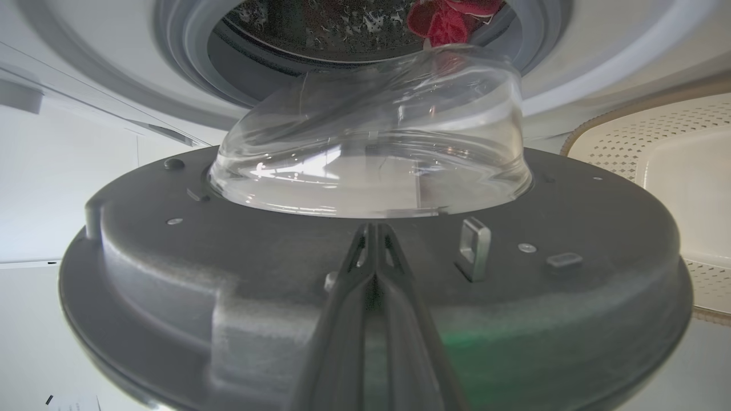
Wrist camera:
Between the surface at column 278, row 60 and the surface at column 579, row 95, how far is it?
Roughly 32.3 centimeters in a straight line.
Camera distance of the surface at column 278, row 60?
31.5 centimeters, roughly.
Does the surface at column 579, row 95 sit beyond the 40 centimeters mark from the camera? Return a boolean.
false
